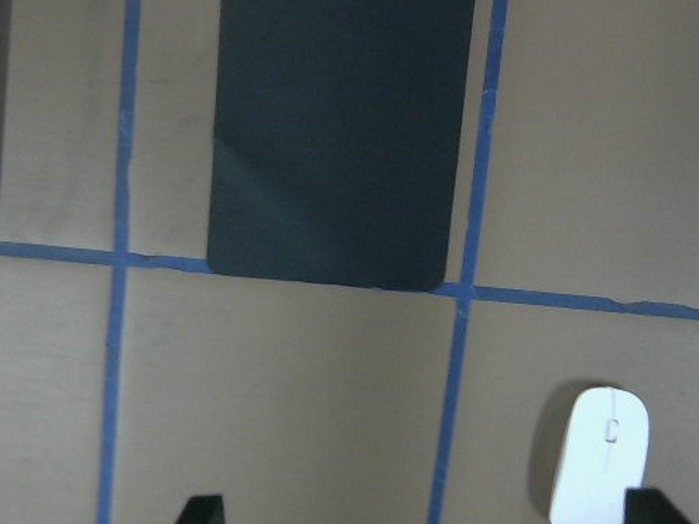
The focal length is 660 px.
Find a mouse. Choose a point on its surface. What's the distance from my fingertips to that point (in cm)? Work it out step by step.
Where the fingertips would meet: pixel (419, 506), depth ~ 16.0 cm
Mouse: pixel (609, 428), depth ~ 46.5 cm
Forward = object depth - fingertip depth = 46.5 - 16.0 = 30.5 cm
Right of the fingertips ~ 15.6 cm
Down from the fingertips ~ 5.5 cm
Straight-line distance = sqrt(forward**2 + right**2 + down**2) = sqrt(30.5**2 + 15.6**2 + 5.5**2) = 34.7 cm
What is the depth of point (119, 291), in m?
0.451
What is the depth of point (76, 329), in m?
0.454
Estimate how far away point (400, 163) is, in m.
0.442
